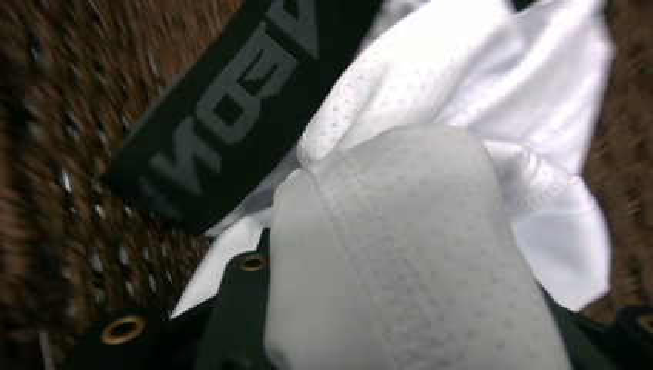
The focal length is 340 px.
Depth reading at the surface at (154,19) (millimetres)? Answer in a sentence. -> In this image, the depth of the surface at (154,19) is roughly 146 mm.
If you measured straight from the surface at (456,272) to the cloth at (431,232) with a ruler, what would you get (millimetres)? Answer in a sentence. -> The straight-line distance between the surface at (456,272) and the cloth at (431,232) is 9 mm.
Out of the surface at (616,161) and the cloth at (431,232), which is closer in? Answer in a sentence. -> In this photo, of the surface at (616,161) and the cloth at (431,232), the one closer to the camera is the cloth at (431,232).
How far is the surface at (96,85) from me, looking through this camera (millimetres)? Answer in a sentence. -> The depth at the surface at (96,85) is 117 mm.
